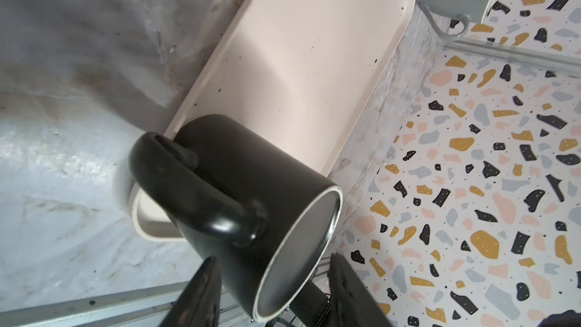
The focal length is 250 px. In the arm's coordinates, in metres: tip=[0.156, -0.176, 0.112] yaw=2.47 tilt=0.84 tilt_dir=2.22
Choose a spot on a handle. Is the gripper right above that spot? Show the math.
Handle: at (162, 163)
Going straight down, the gripper lands at: (242, 240)
Gap right in the picture ≈ -0.011 m
Gap up in the picture ≈ 0.030 m
Picture right, in the arm's axes = (cos(yaw), sin(yaw)) = (cos(2.47), sin(2.47)) = (-0.783, 0.622)
Picture up, in the arm's axes = (-sin(yaw), cos(yaw)) = (-0.622, -0.783)
Move = gap right × picture right + gap up × picture up = -0.011 × (-0.783, 0.622) + 0.030 × (-0.622, -0.783) = (-0.010, -0.030) m
Goal = tip + move = (0.156, -0.176) + (-0.010, -0.030) = (0.146, -0.206) m
Distance to move = √((-0.010)² + (-0.030)²) = 0.032 m
Lined up (within 0.02 m)? 0.032 ≥ 0.02, so no
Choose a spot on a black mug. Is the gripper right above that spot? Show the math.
Black mug: at (253, 207)
Going straight down, the gripper lands at: (242, 240)
Gap right in the picture ≈ 0.013 m
Gap up in the picture ≈ 0.003 m
Picture right, in the arm's axes = (cos(yaw), sin(yaw)) = (cos(2.47), sin(2.47)) = (-0.783, 0.622)
Picture up, in the arm's axes = (-sin(yaw), cos(yaw)) = (-0.622, -0.783)
Move = gap right × picture right + gap up × picture up = 0.013 × (-0.783, 0.622) + 0.003 × (-0.622, -0.783) = (-0.012, 0.006) m
Goal = tip + move = (0.156, -0.176) + (-0.012, 0.006) = (0.144, -0.170) m
Distance to move = √((-0.012)² + 0.006²) = 0.013 m
Lined up (within 0.02 m)? 0.013 < 0.02, so yes
